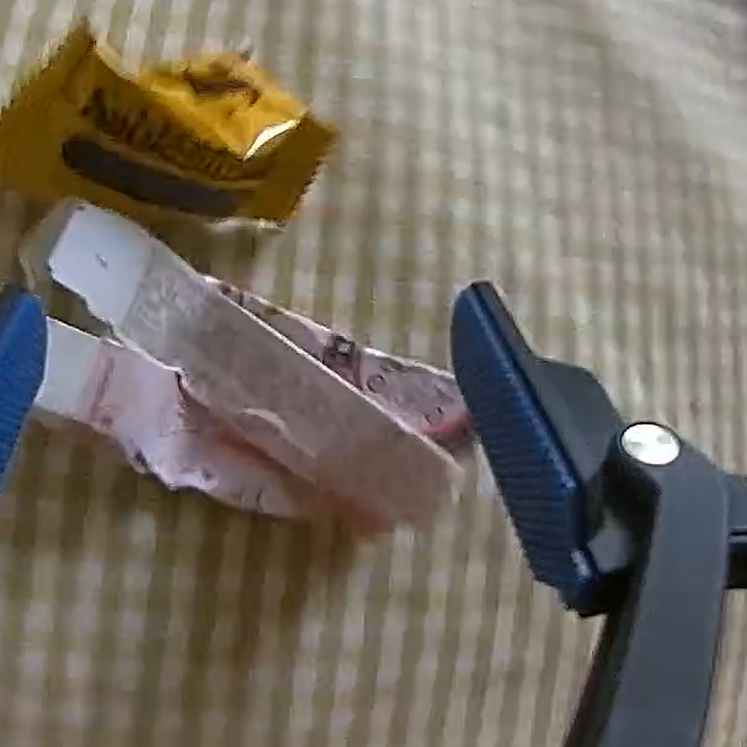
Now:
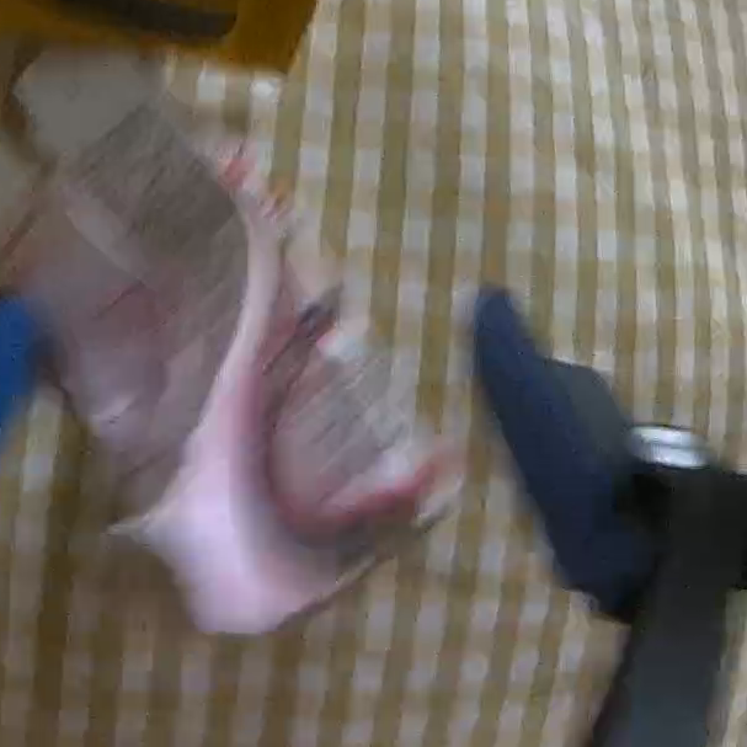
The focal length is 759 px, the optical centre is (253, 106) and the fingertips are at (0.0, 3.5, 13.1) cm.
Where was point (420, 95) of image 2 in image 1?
[385, 235]
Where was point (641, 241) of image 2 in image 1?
[551, 344]
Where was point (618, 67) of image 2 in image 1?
[539, 208]
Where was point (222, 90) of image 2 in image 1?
[234, 228]
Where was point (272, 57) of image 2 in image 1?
[278, 214]
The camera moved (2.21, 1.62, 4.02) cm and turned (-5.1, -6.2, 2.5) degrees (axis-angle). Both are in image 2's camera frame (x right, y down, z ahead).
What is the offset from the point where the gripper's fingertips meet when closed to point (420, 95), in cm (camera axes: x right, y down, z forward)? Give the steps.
In image 1: (385, 235)
Lens distortion: small
Without the rotation = (385, 235) rotated by (5.1, 6.2, -2.5) degrees = (474, 161)
Parallax in y = 161 - 95 = 66 px
Pixels from centre = 161 - 106 = 55 px
Depth = (focal length · move down - pixels from centre · move ahead) / parallax = (759 · 1.62 - 55 · 4.02) / 66 = (1229.58 - 221.1) / 66 = 1008.48 / 66 = 15.3 cm
Right of the camera = (x - centre x) · depth / focal length = (420 - 253) · 15.3 / 759 = 3.4 cm
Down from the camera = (y - centre y) · depth / focal length = (95 - 106) · 15.3 / 759 = -0.2 cm
From the fingertips = (right, down, depth) - fingertips = (3.4, -0.2, 15.3) - (0.0, 3.5, 13.1) = (3.4, -3.7, 2.2) cm
If I closed now, would that point be between the fingertips? no
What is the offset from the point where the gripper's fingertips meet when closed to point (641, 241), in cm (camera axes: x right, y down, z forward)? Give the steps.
In image 1: (551, 344)
Lens distortion: too large to triangulate
Estimated depth ≈ 14.0 cm
Right of the camera ≈ 8.0 cm
Down from the camera ≈ 2.8 cm
From the fingertips = (right, down, depth) - fingertips = (8.0, 2.8, 14.0) - (0.0, 3.5, 13.1) = (8.0, -0.7, 0.9) cm
If I closed now, would that point be between the fingertips? no
